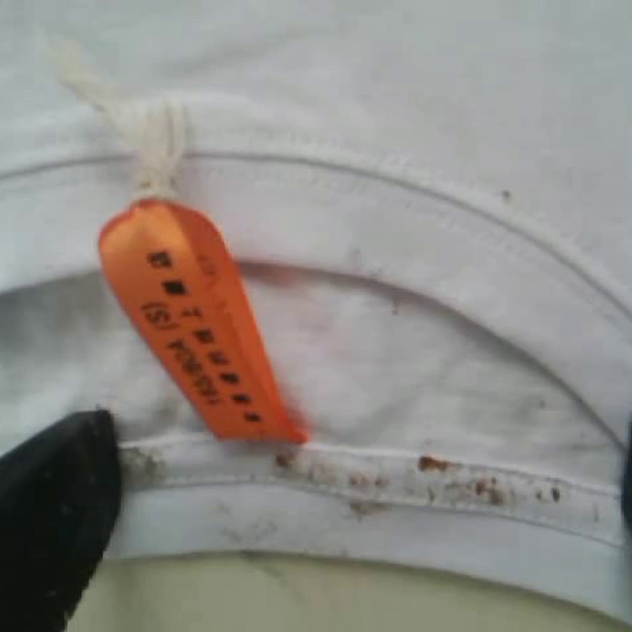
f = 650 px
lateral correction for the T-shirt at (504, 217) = right by 2cm
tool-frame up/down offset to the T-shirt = up by 4cm
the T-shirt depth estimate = 11cm
